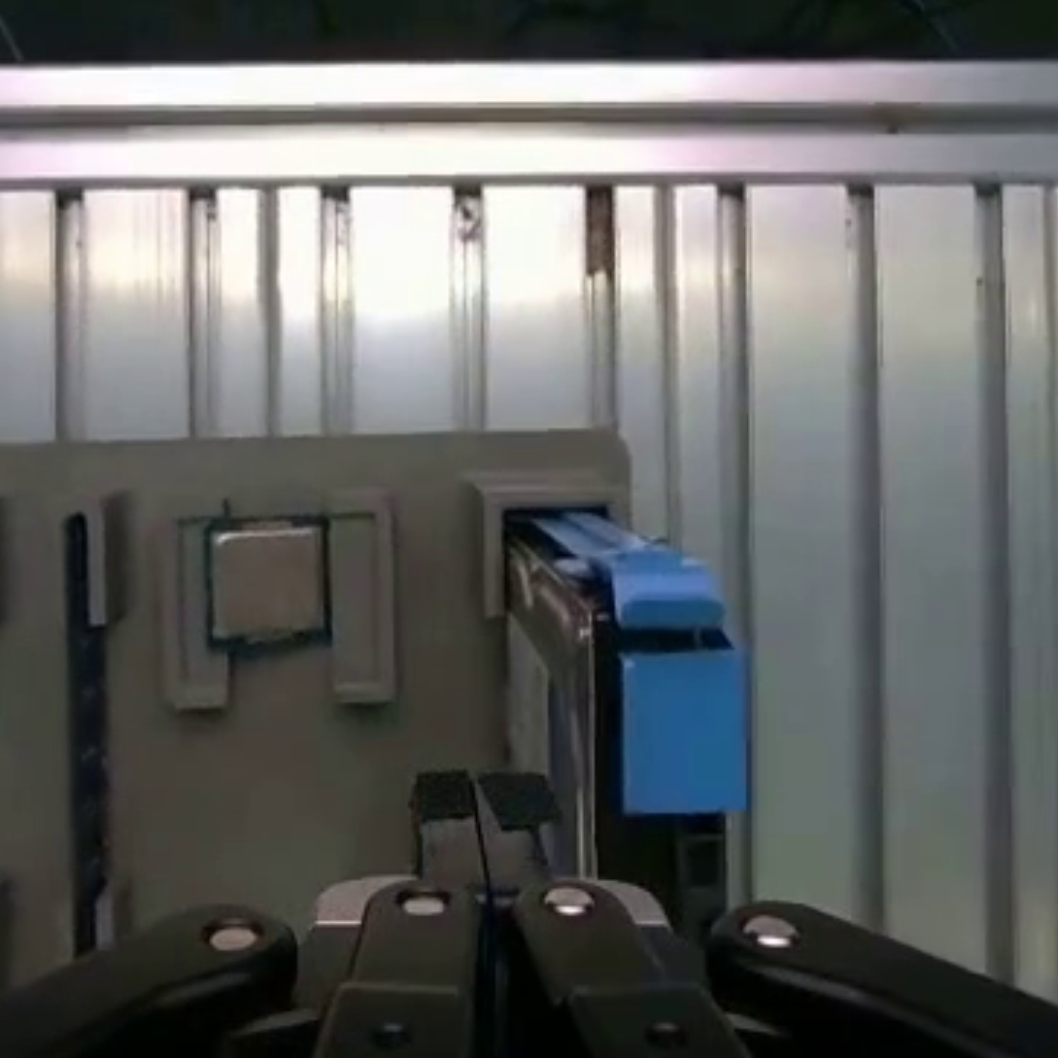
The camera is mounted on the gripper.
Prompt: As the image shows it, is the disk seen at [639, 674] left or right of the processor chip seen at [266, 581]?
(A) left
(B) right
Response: B

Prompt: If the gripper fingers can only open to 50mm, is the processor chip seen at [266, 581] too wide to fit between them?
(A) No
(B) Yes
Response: A

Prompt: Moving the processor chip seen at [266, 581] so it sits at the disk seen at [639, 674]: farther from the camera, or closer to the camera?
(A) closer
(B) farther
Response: A

